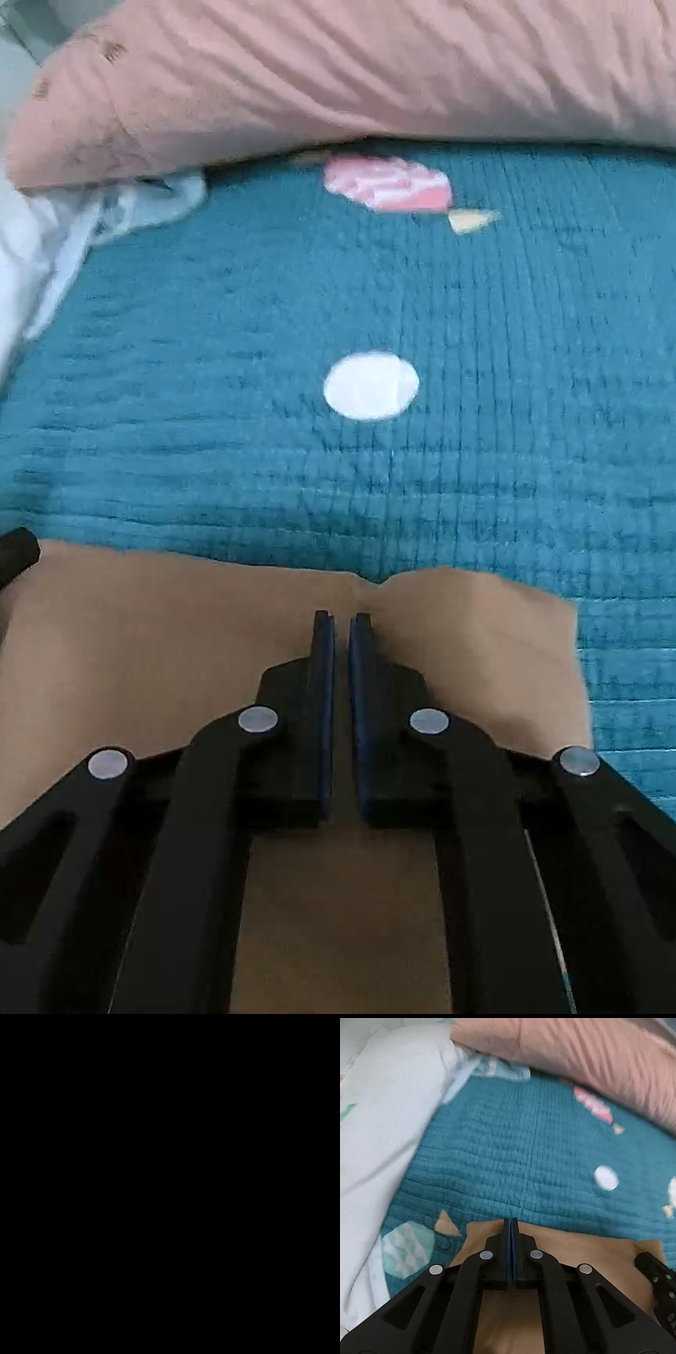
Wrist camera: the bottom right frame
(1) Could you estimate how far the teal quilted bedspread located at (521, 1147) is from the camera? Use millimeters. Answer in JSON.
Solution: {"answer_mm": 204}
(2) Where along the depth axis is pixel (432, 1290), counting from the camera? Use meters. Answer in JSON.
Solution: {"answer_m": 0.050}
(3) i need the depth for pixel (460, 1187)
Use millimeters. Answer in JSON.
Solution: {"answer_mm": 179}
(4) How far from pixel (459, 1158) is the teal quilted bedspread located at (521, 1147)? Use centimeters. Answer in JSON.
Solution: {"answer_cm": 8.1}
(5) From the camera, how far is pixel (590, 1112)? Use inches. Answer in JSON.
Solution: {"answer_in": 9.5}
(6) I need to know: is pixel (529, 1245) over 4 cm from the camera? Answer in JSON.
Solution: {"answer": true}
